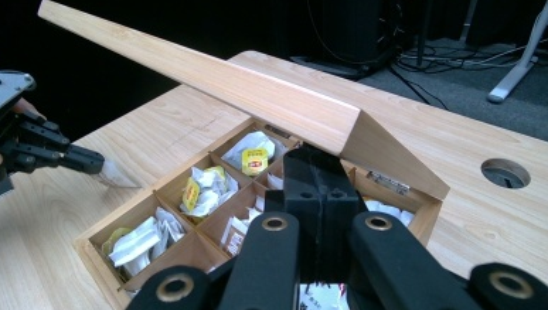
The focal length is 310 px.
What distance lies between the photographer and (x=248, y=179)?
30.4 centimetres

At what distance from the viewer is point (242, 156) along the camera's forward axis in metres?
0.339

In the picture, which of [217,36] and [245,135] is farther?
[217,36]

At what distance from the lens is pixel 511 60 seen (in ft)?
5.560

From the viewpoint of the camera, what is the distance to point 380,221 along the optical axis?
70 mm

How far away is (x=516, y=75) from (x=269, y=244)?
1934 millimetres

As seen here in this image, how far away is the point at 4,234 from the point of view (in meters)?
0.393

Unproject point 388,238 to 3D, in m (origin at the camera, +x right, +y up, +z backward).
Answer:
(0.024, -0.017, -0.063)

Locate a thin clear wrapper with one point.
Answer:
(118, 176)

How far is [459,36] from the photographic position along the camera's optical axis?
6.253 feet

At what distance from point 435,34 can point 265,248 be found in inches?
91.02

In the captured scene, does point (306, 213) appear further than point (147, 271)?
No

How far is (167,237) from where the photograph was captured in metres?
0.283

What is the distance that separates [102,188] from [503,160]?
1.716ft

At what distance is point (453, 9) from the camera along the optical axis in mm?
1826

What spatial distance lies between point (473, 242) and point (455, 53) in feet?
6.257

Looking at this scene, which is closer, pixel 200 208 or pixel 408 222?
pixel 408 222

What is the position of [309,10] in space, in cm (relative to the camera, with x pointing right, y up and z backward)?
(18.6, 75.6, -159.0)
